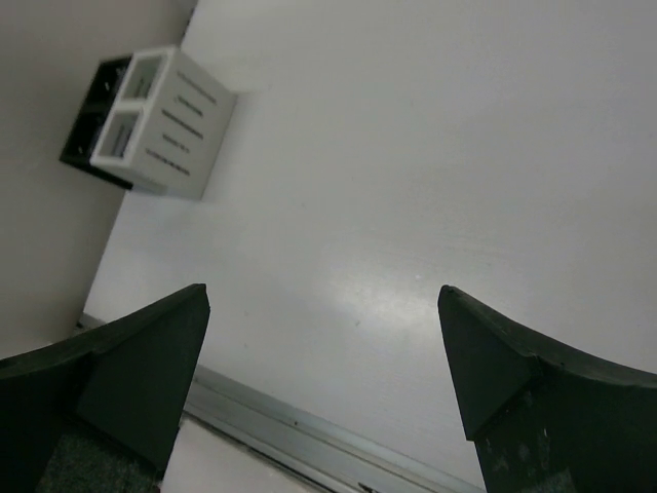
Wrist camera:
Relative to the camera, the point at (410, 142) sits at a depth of 47.5 cm.
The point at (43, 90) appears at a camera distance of 68.3 cm.
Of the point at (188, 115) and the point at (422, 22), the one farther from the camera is the point at (188, 115).
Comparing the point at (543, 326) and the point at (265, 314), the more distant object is the point at (265, 314).
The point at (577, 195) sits 36.7 cm from the camera.
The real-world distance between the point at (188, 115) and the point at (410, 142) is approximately 34.0 cm.
